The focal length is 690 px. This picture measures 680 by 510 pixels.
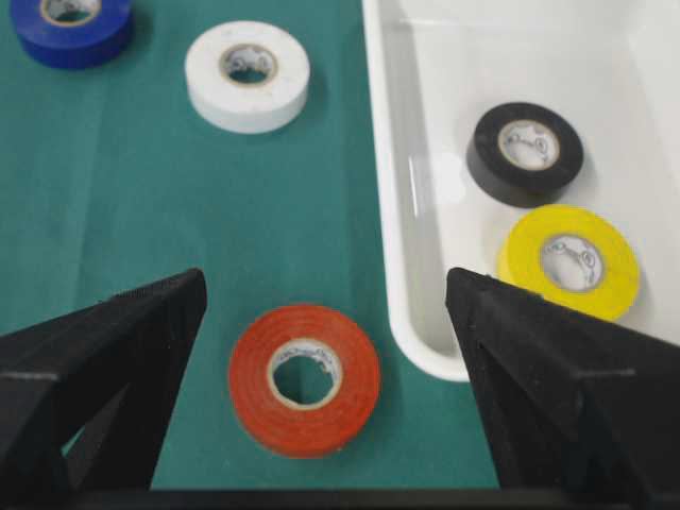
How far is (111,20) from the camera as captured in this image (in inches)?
16.86

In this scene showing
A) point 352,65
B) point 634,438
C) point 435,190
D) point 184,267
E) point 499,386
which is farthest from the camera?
point 352,65

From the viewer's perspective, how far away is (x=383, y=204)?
357 mm

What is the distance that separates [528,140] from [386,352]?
16.4cm

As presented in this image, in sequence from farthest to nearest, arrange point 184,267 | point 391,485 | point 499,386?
point 184,267, point 391,485, point 499,386

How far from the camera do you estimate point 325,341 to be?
0.342 metres

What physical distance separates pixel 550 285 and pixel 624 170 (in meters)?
0.118

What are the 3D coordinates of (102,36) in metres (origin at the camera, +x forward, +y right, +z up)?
(0.421, -0.143, 0.140)

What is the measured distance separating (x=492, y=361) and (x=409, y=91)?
34.1 cm

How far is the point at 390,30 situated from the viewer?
1.525 ft

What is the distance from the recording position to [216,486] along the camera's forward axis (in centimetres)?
32.0

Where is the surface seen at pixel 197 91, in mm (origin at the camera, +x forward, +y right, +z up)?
(411, -83, 103)

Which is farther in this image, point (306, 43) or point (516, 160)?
point (306, 43)

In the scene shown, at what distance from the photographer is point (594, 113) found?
17.93 inches

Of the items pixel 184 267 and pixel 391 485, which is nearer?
pixel 391 485

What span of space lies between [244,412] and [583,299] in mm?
186

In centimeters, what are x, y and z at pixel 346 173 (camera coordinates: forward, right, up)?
(41.2, 0.7, 5.5)

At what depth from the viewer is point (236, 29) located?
0.436 metres

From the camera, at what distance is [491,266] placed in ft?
1.283

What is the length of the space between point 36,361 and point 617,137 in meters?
0.428

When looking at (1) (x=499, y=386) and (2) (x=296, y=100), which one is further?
(2) (x=296, y=100)

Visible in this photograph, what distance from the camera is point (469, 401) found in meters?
0.353

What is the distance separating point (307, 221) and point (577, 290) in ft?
0.499
